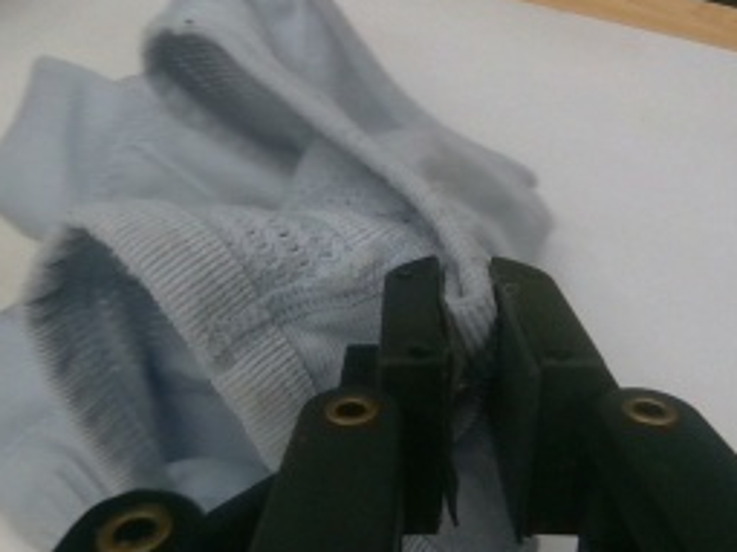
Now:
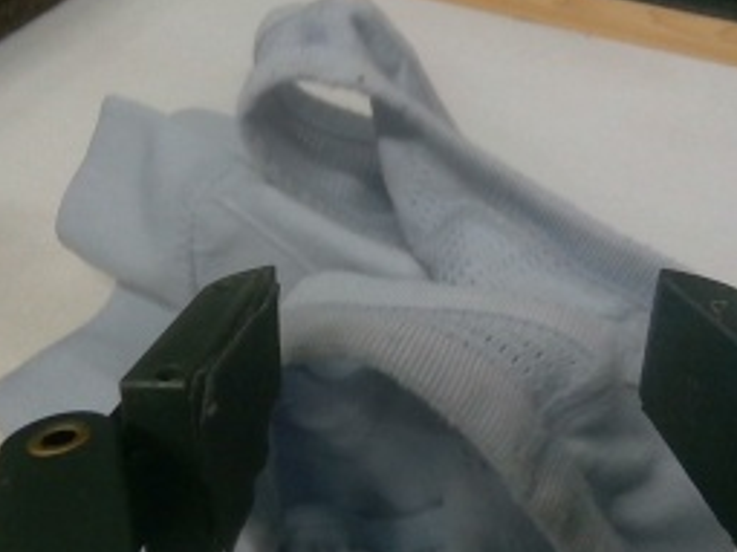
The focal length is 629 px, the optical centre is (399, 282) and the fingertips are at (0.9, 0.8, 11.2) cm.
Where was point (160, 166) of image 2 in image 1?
[85, 119]
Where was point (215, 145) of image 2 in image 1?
[138, 97]
